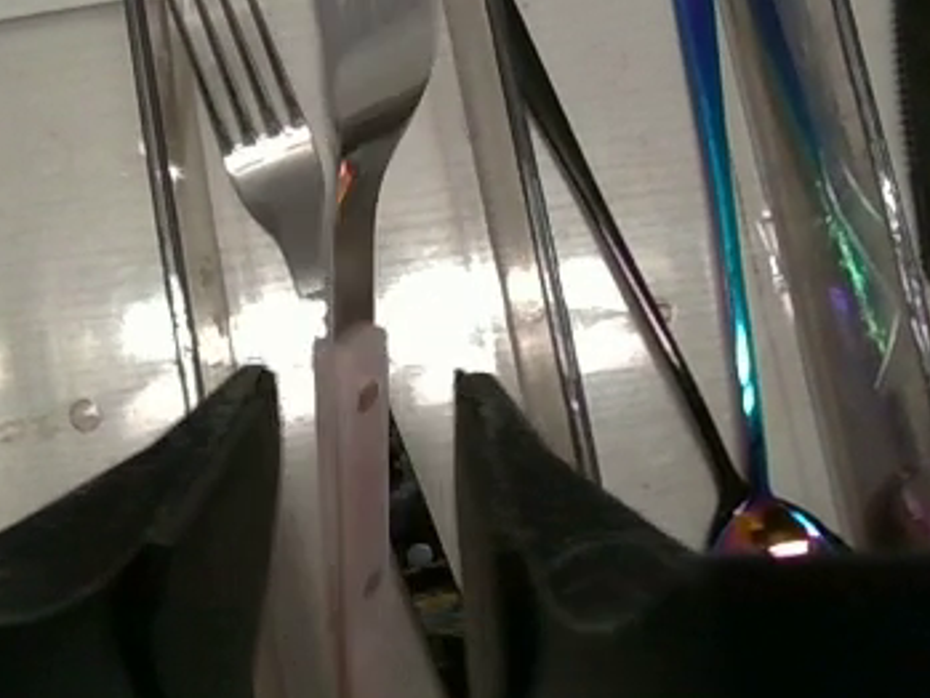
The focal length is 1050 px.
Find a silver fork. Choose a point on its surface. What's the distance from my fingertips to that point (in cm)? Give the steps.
Where the fingertips would meet: at (363, 394), depth ≈ 14.9 cm
Silver fork: at (270, 158), depth ≈ 28.2 cm
Forward = object depth − fingertip depth = 28.2 − 14.9 = 13.3 cm
Right of the fingertips ≈ -3.0 cm
Down from the fingertips ≈ -4.9 cm
Distance = √(forward² + right² + down²) = √(13.3² + (-3.0)² + (-4.9)²) = 14.5 cm
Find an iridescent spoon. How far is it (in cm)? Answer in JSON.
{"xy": [768, 526], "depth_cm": 27.2}
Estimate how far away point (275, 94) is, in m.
0.288
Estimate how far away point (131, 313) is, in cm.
28.3
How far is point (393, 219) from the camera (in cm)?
28.8
